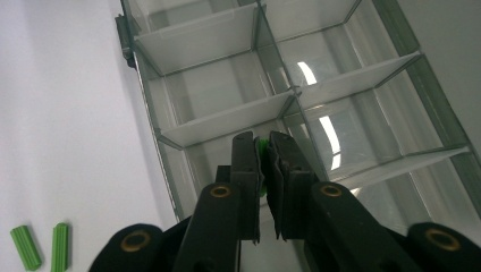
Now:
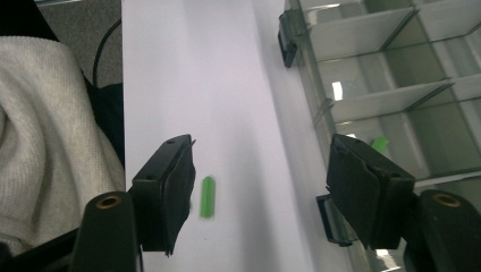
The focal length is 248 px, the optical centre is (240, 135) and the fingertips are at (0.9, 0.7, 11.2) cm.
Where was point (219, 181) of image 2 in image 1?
[77, 224]
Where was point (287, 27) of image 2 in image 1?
[120, 39]
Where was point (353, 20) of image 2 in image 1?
[190, 25]
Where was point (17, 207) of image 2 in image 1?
out of view
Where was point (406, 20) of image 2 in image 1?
[257, 17]
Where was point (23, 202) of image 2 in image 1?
out of view
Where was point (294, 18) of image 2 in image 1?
[123, 28]
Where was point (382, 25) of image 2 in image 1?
[235, 24]
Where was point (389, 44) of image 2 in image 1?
[258, 42]
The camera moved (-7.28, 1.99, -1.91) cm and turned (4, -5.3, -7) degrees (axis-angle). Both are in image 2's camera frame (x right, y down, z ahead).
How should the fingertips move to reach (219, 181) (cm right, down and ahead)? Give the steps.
Same point in image 1: (77, 224)
Lens distortion: small
Without the rotation = (77, 224) rotated by (-4, 5.3, 7) degrees = (94, 220)
Parallax in x = 94 - 219 = -125 px
Pixels from centre = 94 - 240 = -146 px
Depth = (focal length × move right - pixels from centre × move ahead) / parallax = (248 × (-7.28) - (-146) × (-1.91)) / (-125) = (-1805.44 - 278.86) / (-125) = -2084.3 / (-125) = 16.7 cm
Right of the camera = (x - centre x) × depth / focal length = (219 - 240) × 16.7 / 248 = -1.4 cm
Down from the camera = (y - centre y) × depth / focal length = (181 - 135) × 16.7 / 248 = 3.1 cm
From the fingertips = (right, down, depth) - fingertips = (-1.4, 3.1, 16.7) - (0.9, 0.7, 11.2) = (-2.3, 2.4, 5.5) cm
Between the fingers? no
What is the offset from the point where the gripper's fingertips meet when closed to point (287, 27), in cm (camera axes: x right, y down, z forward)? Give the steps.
Same point in image 1: (120, 39)
Lens distortion: small
Without the rotation = (120, 39) rotated by (-4, 5.3, 7) degrees = (160, 50)
Parallax in x = 160 - 287 = -127 px
Pixels from centre = 160 - 240 = -80 px
Depth = (focal length × move right - pixels from centre × move ahead) / parallax = (248 × (-7.28) - (-80) × (-1.91)) / (-127) = (-1805.44 - 152.8) / (-127) = -1958.24 / (-127) = 15.4 cm
Right of the camera = (x - centre x) × depth / focal length = (287 - 240) × 15.4 / 248 = 2.9 cm
Down from the camera = (y - centre y) × depth / focal length = (27 - 135) × 15.4 / 248 = -6.7 cm
From the fingertips = (right, down, depth) - fingertips = (2.9, -6.7, 15.4) - (0.9, 0.7, 11.2) = (2.0, -7.4, 4.2) cm
Between the fingers? no
